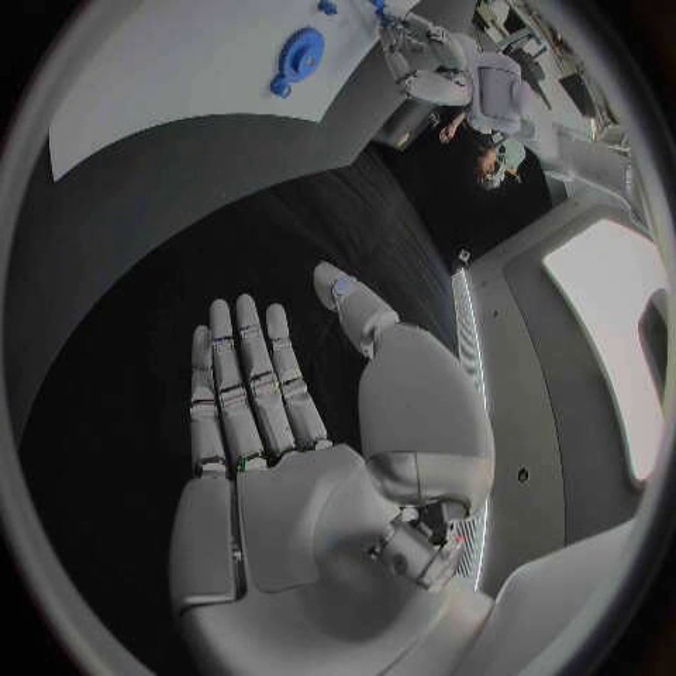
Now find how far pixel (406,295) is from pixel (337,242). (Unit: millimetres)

556

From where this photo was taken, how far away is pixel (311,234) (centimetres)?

79

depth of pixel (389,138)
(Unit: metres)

0.90

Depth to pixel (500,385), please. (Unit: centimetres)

112

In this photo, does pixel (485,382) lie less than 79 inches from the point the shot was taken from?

Yes

